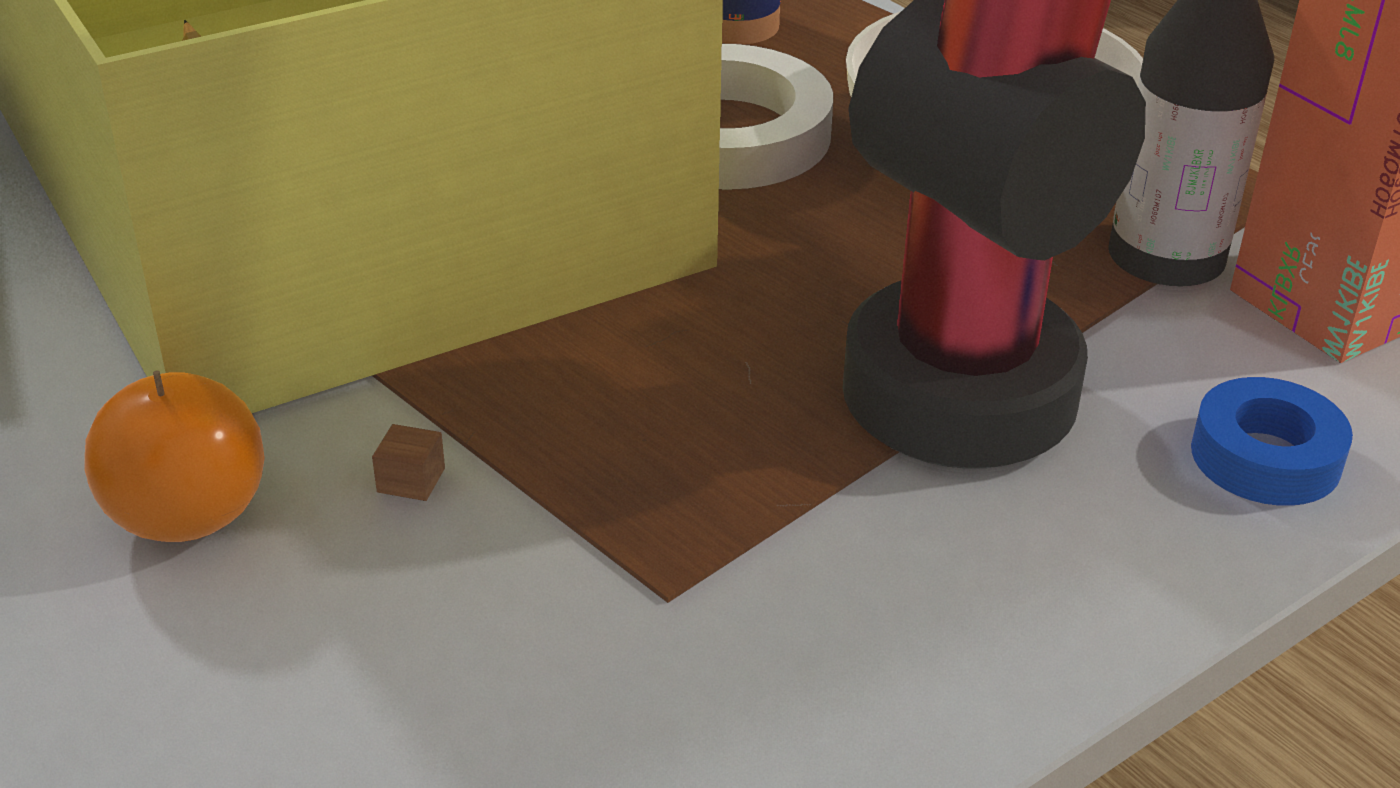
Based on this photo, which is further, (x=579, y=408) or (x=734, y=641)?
(x=579, y=408)

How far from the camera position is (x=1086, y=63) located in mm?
623

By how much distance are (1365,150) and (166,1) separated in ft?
2.188

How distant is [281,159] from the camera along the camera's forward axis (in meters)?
0.675

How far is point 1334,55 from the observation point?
72.3 centimetres

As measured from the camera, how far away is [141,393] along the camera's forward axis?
0.650 meters

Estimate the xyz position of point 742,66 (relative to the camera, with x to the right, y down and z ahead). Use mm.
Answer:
(23, -178, 944)

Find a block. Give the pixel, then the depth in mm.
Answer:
[408, 462], 682 mm

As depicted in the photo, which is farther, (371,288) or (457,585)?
(371,288)

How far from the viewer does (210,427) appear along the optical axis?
2.113ft

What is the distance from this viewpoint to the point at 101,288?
0.796 m

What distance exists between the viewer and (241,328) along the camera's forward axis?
2.321 ft

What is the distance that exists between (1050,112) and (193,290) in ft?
1.108

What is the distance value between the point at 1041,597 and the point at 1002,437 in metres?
0.073

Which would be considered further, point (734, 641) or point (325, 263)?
point (325, 263)

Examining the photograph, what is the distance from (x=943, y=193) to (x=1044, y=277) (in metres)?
0.068

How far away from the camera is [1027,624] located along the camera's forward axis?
25.34 inches

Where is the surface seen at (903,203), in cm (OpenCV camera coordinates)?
(10.2, -9.6, 87.3)
